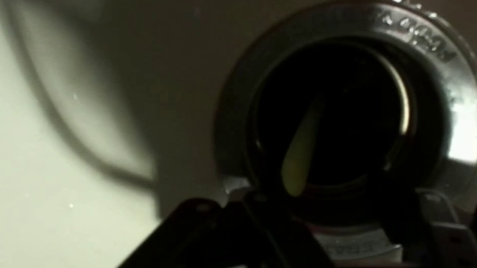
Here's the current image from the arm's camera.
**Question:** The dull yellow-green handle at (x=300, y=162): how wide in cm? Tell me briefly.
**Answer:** Probably around 1.1 centimetres.

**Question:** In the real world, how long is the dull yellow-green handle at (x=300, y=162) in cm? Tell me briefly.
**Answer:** Best guess, 4.2 centimetres.

